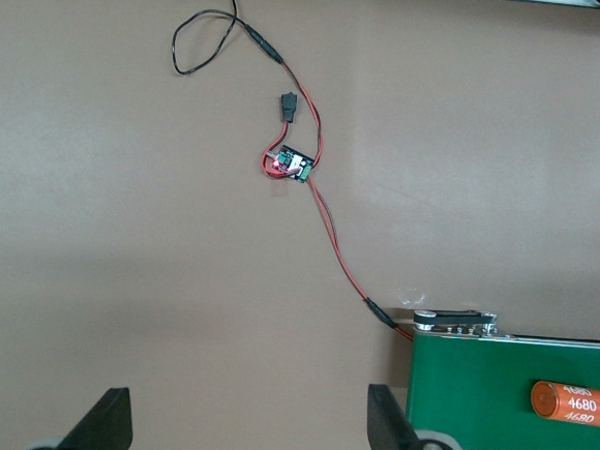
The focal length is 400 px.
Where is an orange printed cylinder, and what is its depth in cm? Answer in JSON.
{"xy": [568, 401], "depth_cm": 48.4}
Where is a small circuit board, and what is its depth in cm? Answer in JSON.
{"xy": [294, 163], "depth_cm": 54.7}
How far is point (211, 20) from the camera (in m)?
0.541
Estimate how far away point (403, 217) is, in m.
0.567
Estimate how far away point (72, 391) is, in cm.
57.6
